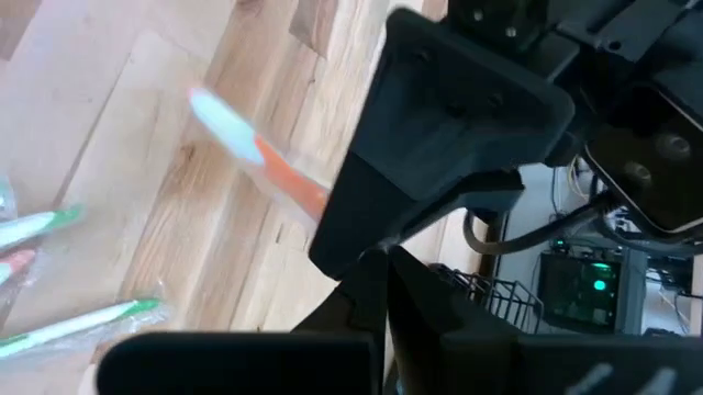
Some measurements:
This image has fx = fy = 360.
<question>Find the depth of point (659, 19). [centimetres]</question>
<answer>Point (659, 19) sits about 9.8 cm away.</answer>
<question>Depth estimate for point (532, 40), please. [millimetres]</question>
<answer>About 89 mm.</answer>
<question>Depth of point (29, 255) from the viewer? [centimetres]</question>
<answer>18.7 cm from the camera.</answer>
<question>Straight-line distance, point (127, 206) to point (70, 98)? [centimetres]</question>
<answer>~6.7 cm</answer>
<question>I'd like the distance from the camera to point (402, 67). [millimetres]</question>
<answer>About 107 mm.</answer>
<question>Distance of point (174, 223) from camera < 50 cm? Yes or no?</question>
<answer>Yes.</answer>
